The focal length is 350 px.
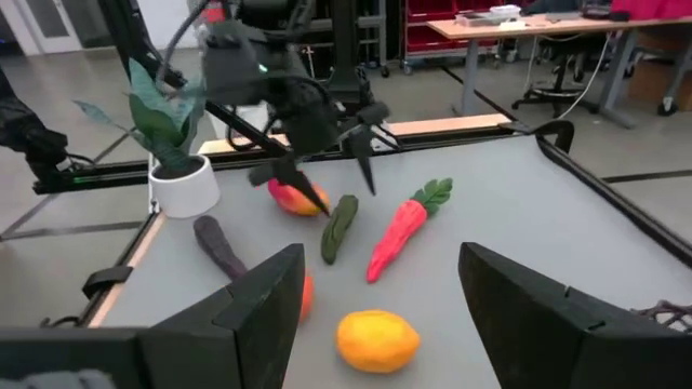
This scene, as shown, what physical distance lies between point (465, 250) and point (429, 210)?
42.6 cm

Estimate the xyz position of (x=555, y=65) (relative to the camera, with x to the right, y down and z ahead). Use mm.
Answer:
(1844, -1161, 3077)

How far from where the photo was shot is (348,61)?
0.596m

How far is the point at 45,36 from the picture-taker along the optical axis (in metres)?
4.577

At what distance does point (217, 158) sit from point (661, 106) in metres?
3.413

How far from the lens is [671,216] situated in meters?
1.721

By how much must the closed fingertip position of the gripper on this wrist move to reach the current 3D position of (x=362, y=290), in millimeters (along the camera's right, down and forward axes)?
(8, 95, 312)

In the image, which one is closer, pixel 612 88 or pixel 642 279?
pixel 642 279

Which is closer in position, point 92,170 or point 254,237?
point 254,237

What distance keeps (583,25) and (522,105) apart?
2.910 ft

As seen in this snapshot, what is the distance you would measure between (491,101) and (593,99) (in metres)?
0.790

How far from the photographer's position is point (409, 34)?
394.4 centimetres

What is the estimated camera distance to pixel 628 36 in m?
2.468

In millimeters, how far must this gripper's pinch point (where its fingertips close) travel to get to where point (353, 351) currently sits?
240

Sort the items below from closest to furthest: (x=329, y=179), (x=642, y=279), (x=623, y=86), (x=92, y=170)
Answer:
(x=642, y=279)
(x=329, y=179)
(x=92, y=170)
(x=623, y=86)

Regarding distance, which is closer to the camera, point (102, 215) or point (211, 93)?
point (211, 93)

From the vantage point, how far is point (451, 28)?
2408mm

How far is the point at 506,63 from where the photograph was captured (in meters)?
4.136

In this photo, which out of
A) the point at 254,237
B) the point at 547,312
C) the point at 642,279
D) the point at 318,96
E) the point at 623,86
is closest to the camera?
the point at 547,312

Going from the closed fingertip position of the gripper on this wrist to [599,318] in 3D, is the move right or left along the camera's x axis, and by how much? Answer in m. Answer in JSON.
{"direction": "right", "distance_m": 0.033}

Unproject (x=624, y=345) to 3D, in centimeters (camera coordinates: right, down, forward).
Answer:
(4.0, 2.1, 5.0)

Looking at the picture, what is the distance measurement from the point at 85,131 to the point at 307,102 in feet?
11.623

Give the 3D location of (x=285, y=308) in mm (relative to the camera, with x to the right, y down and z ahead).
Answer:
(-15, 27, 84)

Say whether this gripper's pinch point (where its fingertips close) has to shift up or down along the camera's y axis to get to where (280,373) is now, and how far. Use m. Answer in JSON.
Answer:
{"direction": "down", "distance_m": 0.024}

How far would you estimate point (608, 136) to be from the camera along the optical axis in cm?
246.1

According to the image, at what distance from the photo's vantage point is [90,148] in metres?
2.768

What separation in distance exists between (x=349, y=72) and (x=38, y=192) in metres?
0.646
